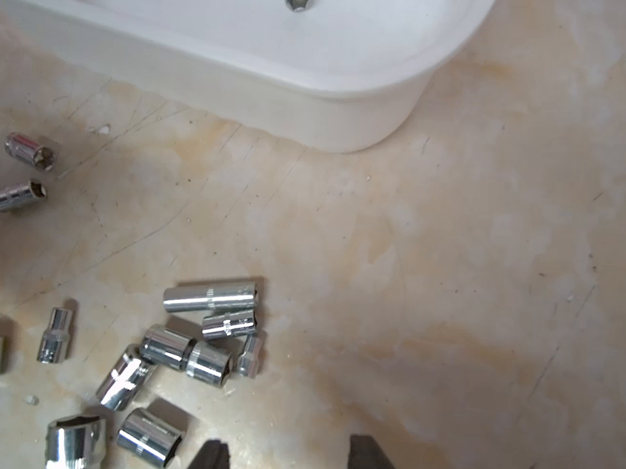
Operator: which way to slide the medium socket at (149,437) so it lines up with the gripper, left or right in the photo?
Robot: right
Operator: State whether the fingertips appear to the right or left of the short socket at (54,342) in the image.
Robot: right
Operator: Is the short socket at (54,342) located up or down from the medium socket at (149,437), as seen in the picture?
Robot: up
